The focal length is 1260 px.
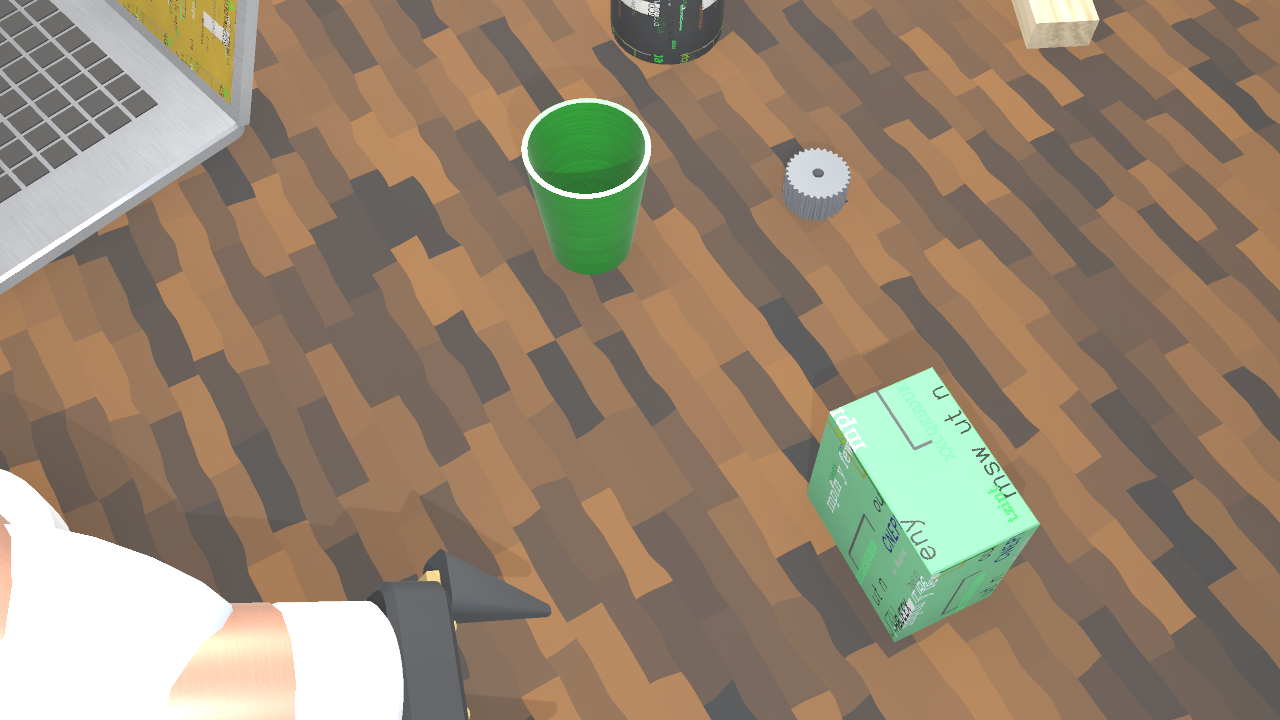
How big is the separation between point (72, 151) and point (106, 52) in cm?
8.2

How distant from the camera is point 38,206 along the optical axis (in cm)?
73.8

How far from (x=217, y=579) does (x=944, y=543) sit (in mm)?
357

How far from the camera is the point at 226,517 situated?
651 mm

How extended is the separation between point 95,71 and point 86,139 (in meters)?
0.056

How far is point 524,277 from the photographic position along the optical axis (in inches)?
28.67

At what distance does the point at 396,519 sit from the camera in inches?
25.63

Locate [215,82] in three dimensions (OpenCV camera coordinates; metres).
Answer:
(-0.259, -0.169, 0.769)

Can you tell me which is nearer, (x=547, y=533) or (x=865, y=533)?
(x=865, y=533)

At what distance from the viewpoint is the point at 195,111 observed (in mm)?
776

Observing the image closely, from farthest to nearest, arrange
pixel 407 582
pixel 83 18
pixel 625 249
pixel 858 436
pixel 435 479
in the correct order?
pixel 83 18, pixel 625 249, pixel 435 479, pixel 858 436, pixel 407 582

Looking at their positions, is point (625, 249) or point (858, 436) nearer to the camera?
point (858, 436)

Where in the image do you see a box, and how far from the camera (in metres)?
(917, 503), 0.556 metres

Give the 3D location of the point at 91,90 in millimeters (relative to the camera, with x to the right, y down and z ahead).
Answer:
(-341, -168, 783)

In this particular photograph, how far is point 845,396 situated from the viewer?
68.9cm

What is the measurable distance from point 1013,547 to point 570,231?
284 mm

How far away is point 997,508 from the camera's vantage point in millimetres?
555

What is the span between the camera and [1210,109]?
795mm
